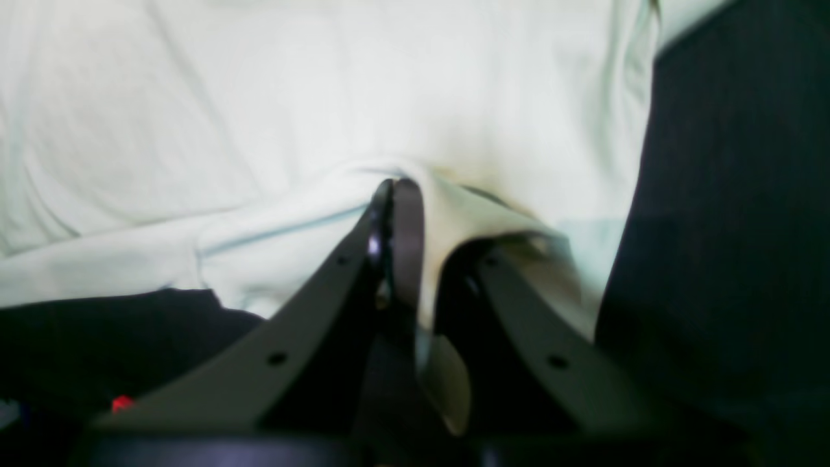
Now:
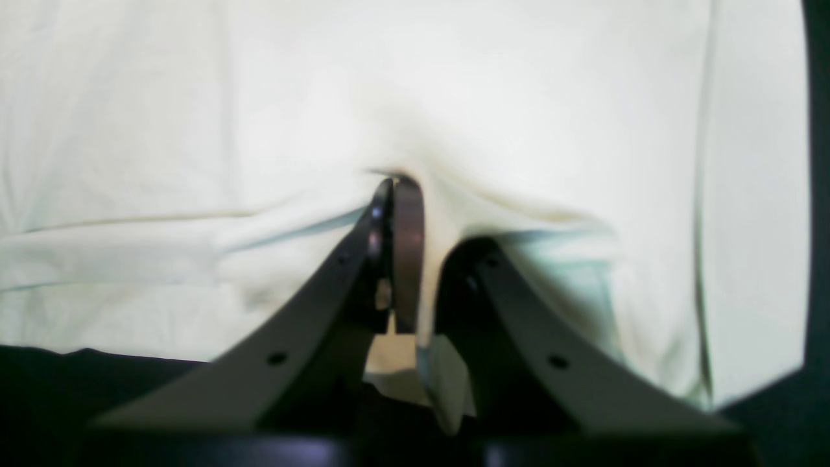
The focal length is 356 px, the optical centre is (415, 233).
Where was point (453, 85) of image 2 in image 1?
out of view
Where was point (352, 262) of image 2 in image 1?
on the gripper
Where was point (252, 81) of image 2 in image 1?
out of view
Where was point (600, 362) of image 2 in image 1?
on the gripper
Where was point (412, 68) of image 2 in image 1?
out of view
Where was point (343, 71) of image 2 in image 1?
out of view
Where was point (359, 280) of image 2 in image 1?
on the gripper
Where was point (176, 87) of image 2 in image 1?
out of view
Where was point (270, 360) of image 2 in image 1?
on the gripper
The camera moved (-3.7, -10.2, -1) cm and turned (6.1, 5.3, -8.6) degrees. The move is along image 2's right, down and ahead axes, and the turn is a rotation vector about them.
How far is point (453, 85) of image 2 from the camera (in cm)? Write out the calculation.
In image 1: out of view, so can't triangulate
Estimated depth ~ 16.6 cm
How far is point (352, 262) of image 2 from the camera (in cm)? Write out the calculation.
In image 1: it moves with the camera, so can't triangulate
Estimated depth ~ 8.5 cm
